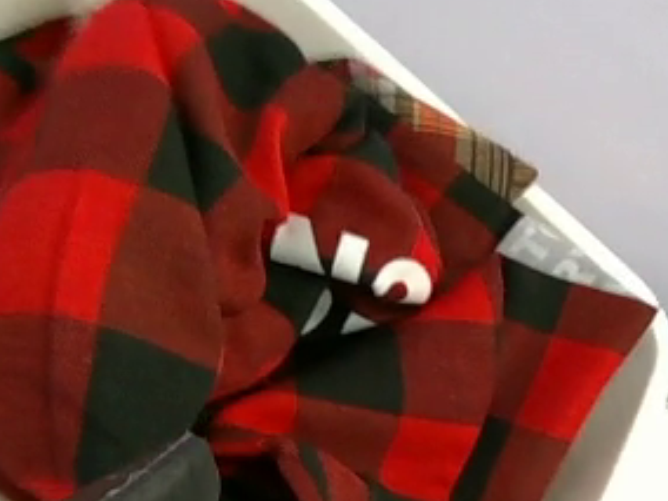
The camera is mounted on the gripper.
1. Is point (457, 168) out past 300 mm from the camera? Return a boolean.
True
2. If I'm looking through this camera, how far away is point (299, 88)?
About 30.4 cm from the camera.
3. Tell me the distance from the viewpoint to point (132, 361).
It's roughly 23.2 cm from the lens.
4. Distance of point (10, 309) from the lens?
Roughly 23.4 cm.
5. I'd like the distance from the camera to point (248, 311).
29.4 cm.
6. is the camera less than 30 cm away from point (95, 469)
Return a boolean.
True
